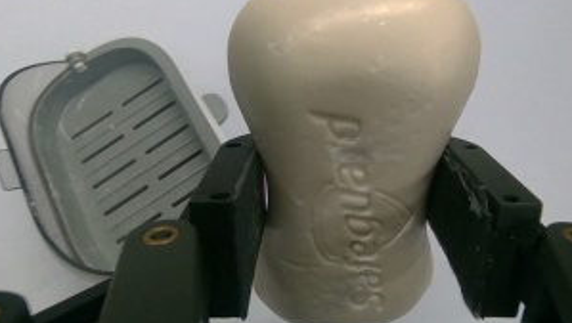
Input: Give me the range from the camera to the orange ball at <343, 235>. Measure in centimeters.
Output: I don't see any orange ball in this image.
Input: What depth would a depth sensor at the camera report for the surface at <567, 169> (centimeters)?
Output: 24.6 cm
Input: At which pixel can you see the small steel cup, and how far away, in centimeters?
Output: This image doesn't seem to have a small steel cup in it.
